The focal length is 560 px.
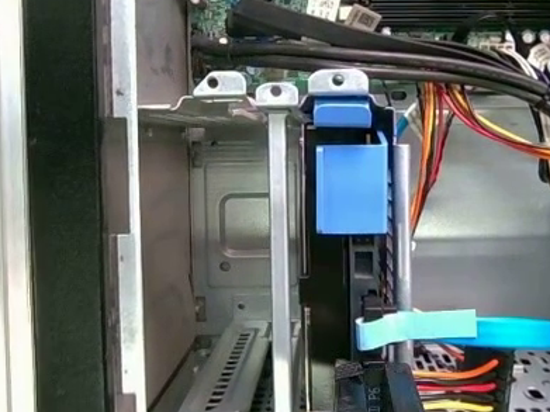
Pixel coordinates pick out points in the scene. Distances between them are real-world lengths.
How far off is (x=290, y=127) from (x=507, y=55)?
0.473ft

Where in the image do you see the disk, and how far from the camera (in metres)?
[350,190], 0.160 metres

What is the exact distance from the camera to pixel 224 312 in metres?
0.33

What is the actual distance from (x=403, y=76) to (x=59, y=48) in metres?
0.13

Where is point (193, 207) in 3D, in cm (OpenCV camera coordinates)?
(-4.5, 0.0, 32.1)

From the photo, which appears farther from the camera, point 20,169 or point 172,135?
point 20,169

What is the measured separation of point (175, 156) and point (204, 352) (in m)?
0.11

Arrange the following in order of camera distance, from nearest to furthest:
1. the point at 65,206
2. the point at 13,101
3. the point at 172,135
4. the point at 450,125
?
the point at 65,206
the point at 172,135
the point at 450,125
the point at 13,101

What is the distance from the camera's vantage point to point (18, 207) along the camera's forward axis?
338mm

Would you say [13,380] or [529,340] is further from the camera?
[13,380]

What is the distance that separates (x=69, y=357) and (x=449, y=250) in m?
0.22

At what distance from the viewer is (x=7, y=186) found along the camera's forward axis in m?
0.34

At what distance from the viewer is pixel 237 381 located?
0.800 ft

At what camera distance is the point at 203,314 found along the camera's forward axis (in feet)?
1.07

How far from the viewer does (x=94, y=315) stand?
15.5cm

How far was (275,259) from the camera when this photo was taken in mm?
169

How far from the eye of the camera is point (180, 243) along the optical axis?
0.974 ft

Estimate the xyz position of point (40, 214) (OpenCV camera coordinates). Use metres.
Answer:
(-0.061, 0.002, 0.153)

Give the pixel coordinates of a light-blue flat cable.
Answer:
(446, 332)
